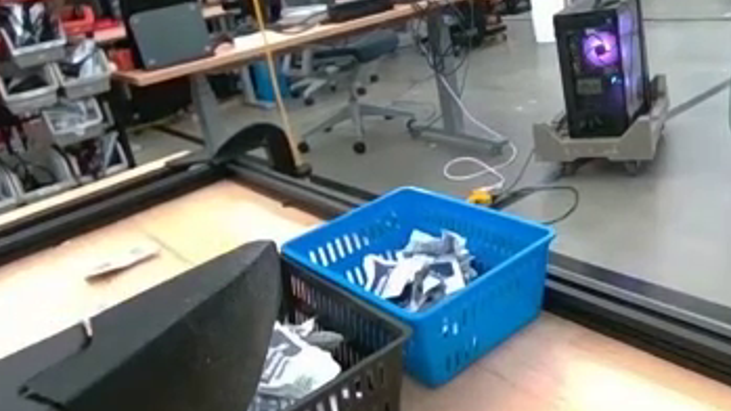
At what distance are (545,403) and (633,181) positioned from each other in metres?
2.05

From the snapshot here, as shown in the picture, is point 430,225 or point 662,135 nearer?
point 430,225

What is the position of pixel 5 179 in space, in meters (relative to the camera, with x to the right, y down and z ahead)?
(-1.232, -0.098, 2.515)

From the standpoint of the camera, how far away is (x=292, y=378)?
375 mm

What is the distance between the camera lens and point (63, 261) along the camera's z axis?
2.328ft

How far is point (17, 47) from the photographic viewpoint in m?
2.22

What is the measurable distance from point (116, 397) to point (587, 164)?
248.1 centimetres

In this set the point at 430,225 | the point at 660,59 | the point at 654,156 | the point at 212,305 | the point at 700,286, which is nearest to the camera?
the point at 212,305

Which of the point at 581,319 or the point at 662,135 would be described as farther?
the point at 662,135

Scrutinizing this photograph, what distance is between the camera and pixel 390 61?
4.37m

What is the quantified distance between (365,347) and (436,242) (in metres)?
0.09

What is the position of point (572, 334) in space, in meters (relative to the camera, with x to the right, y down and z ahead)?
(0.125, 0.078, 0.403)

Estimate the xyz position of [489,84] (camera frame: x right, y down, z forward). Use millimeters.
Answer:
(666, -646, 3561)

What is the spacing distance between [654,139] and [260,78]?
205.8 cm

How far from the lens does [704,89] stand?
2.89m

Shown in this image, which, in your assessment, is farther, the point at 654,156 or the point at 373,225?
the point at 654,156

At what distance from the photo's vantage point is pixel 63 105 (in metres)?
2.45

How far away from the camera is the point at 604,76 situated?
2.31 metres

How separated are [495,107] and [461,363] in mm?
2957

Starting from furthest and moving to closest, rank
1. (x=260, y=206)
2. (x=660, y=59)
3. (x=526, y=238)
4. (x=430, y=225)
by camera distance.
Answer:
(x=660, y=59) → (x=260, y=206) → (x=430, y=225) → (x=526, y=238)

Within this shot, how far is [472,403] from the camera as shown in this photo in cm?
37.0

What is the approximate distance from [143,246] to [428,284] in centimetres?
37.2

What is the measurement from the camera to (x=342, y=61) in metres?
4.06
